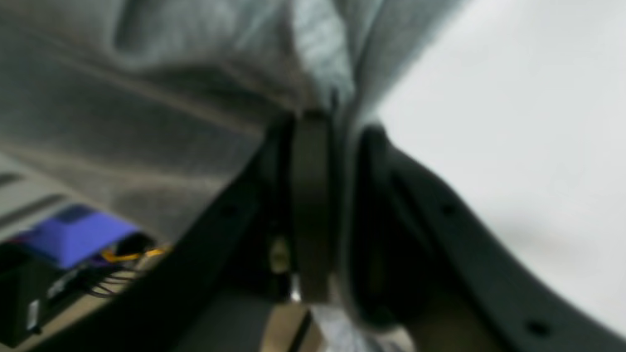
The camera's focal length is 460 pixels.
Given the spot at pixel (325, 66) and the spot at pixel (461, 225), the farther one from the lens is the spot at pixel (325, 66).
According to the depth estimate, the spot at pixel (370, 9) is 0.104 meters from the camera.
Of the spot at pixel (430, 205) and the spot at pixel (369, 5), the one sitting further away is the spot at pixel (369, 5).
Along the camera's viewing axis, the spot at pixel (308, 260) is 0.099 meters out.
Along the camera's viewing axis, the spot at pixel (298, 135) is 0.100 meters out.
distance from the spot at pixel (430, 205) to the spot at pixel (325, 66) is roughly 0.042 meters
